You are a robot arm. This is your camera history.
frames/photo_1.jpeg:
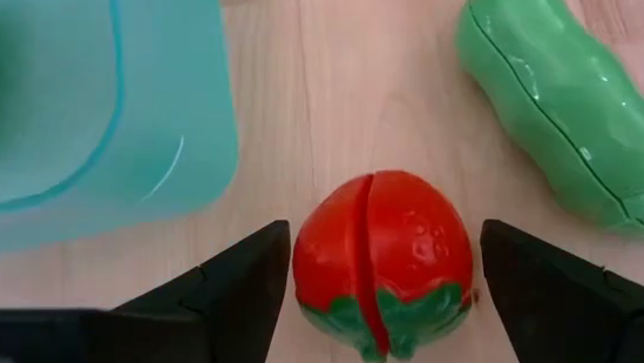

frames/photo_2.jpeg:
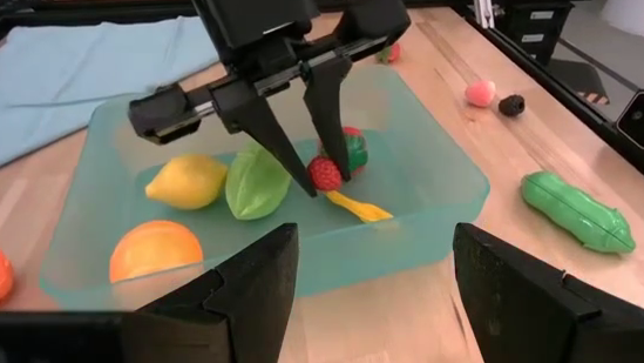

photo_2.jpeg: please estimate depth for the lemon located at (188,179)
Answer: 28.9 cm.
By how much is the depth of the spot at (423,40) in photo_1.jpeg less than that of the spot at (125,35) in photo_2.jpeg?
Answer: 44.3 cm.
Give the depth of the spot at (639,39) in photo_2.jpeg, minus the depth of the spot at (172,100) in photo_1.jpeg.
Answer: 250.6 cm.
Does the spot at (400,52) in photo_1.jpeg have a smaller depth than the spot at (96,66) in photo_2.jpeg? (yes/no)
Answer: Yes.
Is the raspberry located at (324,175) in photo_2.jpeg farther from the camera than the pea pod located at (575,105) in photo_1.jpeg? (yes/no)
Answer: Yes.
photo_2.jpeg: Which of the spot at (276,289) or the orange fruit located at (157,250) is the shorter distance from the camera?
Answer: The spot at (276,289).
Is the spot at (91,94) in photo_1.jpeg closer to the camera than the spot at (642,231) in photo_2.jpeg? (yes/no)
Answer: Yes.
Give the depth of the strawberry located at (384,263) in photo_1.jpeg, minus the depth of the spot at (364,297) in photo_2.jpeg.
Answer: -16.7 cm.
